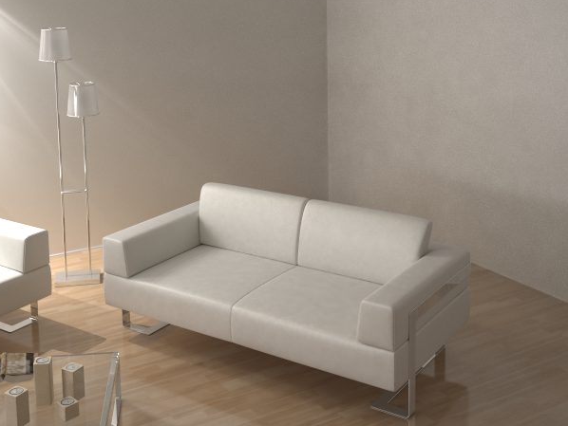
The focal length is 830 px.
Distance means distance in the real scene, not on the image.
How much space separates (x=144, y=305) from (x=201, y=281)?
34 centimetres

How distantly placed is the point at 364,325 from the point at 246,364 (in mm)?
913

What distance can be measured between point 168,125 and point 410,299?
300 cm

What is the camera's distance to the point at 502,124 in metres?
5.33

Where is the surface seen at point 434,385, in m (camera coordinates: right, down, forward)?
(0.73, 0.82, 4.26)

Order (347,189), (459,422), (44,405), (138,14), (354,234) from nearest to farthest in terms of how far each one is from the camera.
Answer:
(44,405), (459,422), (354,234), (138,14), (347,189)

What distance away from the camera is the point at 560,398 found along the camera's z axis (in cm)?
414

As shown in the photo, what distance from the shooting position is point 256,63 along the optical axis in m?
6.52

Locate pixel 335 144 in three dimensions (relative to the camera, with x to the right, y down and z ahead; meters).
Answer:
(0.43, -0.57, 6.98)

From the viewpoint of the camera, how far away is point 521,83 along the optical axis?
513cm

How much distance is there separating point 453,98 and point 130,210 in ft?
8.20

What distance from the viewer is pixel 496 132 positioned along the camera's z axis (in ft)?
17.7

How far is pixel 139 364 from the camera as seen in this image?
14.7 feet

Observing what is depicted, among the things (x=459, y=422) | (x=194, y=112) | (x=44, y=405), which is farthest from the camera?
(x=194, y=112)

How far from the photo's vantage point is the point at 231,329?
426 cm

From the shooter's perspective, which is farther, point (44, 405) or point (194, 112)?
point (194, 112)

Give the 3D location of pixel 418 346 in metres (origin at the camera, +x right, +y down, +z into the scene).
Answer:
(0.61, 0.60, 3.97)

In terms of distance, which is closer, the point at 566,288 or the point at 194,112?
the point at 566,288

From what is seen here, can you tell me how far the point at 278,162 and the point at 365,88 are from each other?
955 mm

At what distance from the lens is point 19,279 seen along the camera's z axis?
4.66 m

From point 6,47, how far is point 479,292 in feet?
11.4

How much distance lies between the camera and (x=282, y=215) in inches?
186

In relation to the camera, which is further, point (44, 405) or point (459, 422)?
point (459, 422)
